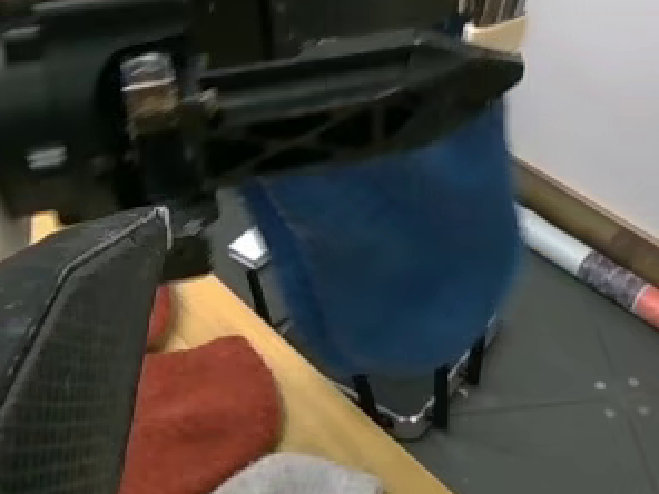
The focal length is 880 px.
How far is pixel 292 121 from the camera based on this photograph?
0.546ft

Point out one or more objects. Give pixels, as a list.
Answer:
- blue sock (392, 241)

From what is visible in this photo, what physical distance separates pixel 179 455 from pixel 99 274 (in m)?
0.289

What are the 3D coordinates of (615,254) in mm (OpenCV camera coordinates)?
(420, 11, 1261)

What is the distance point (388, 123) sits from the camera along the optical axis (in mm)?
172

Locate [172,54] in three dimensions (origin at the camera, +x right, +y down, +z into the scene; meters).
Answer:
(-0.029, -0.036, 0.163)

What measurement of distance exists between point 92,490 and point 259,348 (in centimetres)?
32.3

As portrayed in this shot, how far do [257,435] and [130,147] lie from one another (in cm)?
22.2

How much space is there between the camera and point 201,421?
0.371 meters

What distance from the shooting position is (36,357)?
7.2cm

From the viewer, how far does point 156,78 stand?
0.519 feet

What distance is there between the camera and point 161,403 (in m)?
0.380

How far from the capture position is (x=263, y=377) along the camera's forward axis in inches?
15.23

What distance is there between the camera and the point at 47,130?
6.39 inches
